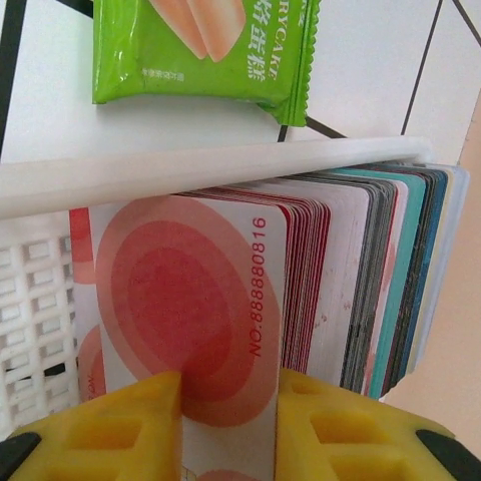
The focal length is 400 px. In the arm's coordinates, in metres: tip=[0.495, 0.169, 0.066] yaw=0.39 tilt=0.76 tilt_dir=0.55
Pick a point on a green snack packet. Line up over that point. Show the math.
Green snack packet: at (195, 51)
Spot straight below the gripper: (122, 320)
Offset right in the image ≈ 0.024 m
Offset up in the image ≈ 0.077 m
Image right, in the arm's axes = (cos(yaw), sin(yaw)) = (cos(0.39), sin(0.39)) = (0.925, 0.380)
Image up, in the arm's axes = (-sin(yaw), cos(yaw)) = (-0.380, 0.925)
Move = offset right * image right + offset up * image up = 0.024 * (0.925, 0.380) + 0.077 * (-0.380, 0.925) = (-0.007, 0.080) m
Goal = tip + move = (0.495, 0.169) + (-0.007, 0.080) = (0.488, 0.249) m
Length of the move = sqrt((-0.007)^2 + 0.080^2) = 0.080 m
Lined up before moving (within 0.02 m)? 0.080 >= 0.02, so no
